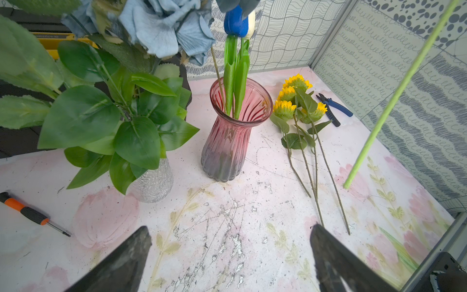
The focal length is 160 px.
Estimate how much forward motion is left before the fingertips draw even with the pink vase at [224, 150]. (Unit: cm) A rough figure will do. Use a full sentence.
Along the gripper's pointing direction, the pink vase at [224, 150] lies ahead of the fingertips by 21 cm.
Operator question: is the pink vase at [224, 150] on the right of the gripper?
No
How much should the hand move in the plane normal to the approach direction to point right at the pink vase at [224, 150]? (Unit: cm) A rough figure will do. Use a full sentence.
To line the gripper up with the pink vase at [224, 150] in its own frame, it should move 1 cm left and 7 cm down.
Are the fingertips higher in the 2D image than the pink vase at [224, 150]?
No.
